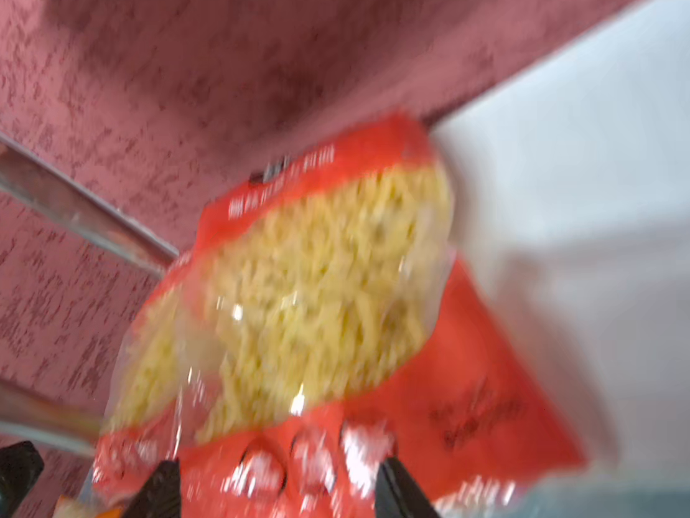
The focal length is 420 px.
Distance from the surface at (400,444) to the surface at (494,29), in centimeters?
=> 27.3
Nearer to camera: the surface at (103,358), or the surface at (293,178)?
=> surface at (293,178)
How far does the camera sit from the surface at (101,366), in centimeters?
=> 61.4
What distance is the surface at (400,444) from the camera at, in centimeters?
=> 15.6
